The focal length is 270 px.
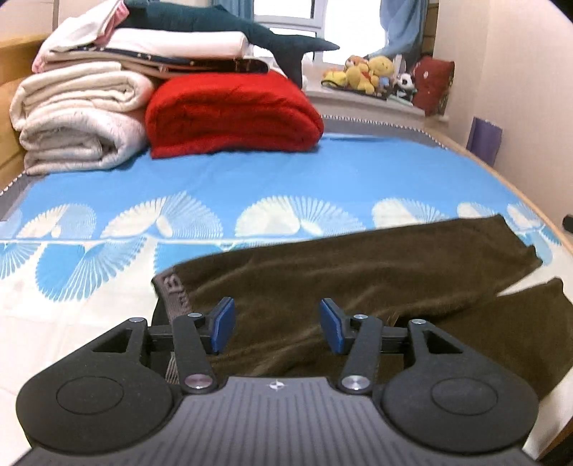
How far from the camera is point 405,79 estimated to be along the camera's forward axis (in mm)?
1280

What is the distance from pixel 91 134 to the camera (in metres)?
0.648

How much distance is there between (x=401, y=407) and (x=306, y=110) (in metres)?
0.848

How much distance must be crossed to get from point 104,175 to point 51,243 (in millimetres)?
329

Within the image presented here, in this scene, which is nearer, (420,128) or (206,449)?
(206,449)

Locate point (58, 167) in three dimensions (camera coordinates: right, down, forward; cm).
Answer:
(-78.0, -25.6, 67.9)

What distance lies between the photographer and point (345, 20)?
153.4 centimetres

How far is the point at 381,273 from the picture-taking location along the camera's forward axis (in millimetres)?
423

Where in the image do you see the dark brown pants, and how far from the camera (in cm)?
[358, 280], 41.1 cm

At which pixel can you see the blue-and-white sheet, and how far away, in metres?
(286, 179), 0.697 metres

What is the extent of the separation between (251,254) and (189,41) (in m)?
0.740

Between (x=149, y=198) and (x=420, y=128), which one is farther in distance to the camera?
(x=420, y=128)

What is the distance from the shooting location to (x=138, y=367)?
6.0cm

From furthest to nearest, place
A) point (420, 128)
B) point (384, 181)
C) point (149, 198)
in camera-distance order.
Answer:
point (420, 128) > point (384, 181) > point (149, 198)

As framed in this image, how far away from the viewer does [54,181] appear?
65.0 cm

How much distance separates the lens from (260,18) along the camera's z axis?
58.57 inches

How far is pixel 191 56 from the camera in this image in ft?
2.217

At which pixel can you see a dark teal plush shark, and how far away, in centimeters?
(229,21), 70.5 centimeters

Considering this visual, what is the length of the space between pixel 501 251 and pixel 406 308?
1.393 ft

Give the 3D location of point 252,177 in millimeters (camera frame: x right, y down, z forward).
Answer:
(-69, -164, 693)

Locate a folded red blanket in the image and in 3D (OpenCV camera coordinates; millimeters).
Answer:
[233, 114], at (-134, -370, 725)
